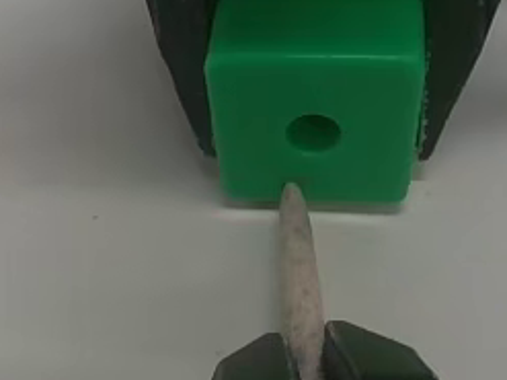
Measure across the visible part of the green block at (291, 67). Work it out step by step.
Actual span ≈ 2.8 cm
Edges: (206, 67), (423, 67)
Span in pixels = 423 − 206 = 217 px
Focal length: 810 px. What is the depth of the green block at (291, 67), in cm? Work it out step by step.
Depth = focal length × actual span / span in pixels = 810 × 2.8 / 217 = 10.5 cm
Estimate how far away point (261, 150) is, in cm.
11.7
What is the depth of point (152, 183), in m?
0.130
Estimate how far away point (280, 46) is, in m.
0.106
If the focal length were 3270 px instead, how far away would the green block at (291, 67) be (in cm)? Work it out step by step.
Depth = focal length × actual span / span in pixels = 3270 × 2.8 / 217 = 42.2 cm
